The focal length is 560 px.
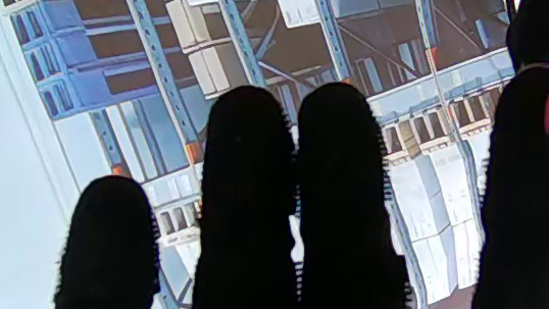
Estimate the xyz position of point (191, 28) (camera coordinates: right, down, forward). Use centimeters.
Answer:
(-7.5, -11.9, 54.1)

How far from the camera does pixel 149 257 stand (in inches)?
4.78

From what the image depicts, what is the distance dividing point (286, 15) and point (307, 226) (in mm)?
545

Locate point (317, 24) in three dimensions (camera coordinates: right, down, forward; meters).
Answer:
(0.054, -0.154, 0.663)

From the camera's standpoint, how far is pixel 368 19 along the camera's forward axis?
0.736m

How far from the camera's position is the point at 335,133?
4.45 inches

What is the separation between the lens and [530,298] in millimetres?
101

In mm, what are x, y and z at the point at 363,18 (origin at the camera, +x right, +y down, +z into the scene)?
(120, -180, 729)

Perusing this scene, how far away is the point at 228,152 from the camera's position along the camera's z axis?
0.114 metres

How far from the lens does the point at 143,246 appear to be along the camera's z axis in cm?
12.2

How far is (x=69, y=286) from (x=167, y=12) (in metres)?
0.439

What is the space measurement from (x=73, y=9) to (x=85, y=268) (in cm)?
39.4

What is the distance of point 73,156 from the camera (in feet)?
1.487

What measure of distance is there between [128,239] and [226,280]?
0.027m

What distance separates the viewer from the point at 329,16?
26.76 inches

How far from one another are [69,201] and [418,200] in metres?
0.481

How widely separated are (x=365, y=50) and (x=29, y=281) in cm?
47.9

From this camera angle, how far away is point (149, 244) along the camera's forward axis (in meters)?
0.123
